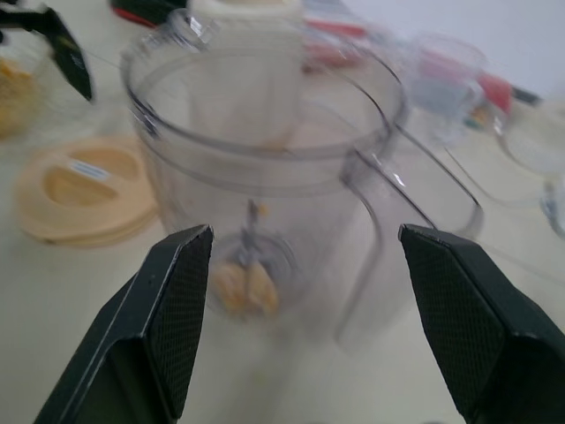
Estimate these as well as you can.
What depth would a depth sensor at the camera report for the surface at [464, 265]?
0.070 m
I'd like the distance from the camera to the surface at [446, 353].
0.075 m
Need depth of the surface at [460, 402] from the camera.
0.071 m
